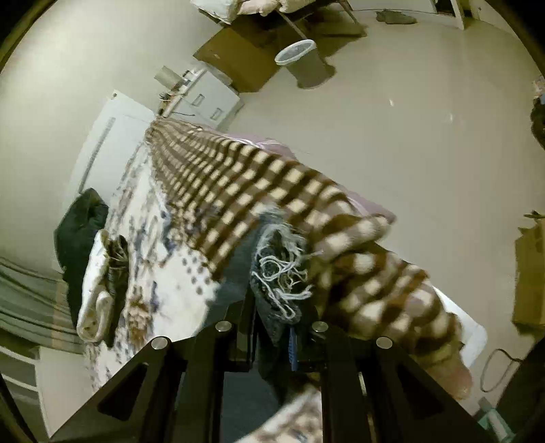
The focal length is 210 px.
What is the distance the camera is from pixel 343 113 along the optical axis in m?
0.80

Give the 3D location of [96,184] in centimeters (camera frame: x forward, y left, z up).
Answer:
(123.9, 142.1, 37.6)

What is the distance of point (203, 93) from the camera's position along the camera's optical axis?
4.172 feet

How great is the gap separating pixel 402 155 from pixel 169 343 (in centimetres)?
79.4

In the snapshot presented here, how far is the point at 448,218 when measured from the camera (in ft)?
1.50

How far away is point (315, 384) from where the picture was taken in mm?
107

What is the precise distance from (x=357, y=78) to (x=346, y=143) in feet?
1.60

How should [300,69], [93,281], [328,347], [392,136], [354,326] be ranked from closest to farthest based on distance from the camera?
1. [328,347]
2. [354,326]
3. [93,281]
4. [392,136]
5. [300,69]

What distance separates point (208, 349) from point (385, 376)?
6.0 cm

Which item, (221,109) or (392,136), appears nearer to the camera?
(392,136)

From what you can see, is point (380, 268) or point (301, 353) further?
point (380, 268)

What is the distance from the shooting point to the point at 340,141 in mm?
765

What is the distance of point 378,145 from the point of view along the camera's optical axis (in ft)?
2.15

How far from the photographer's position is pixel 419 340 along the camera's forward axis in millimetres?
85

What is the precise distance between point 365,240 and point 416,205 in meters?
0.57

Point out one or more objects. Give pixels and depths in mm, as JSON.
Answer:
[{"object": "brown checked blanket", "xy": [238, 184], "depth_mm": 233}]

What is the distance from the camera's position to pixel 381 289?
0.367 feet

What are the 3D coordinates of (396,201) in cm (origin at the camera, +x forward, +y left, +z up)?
(57.6, -40.6, 9.0)
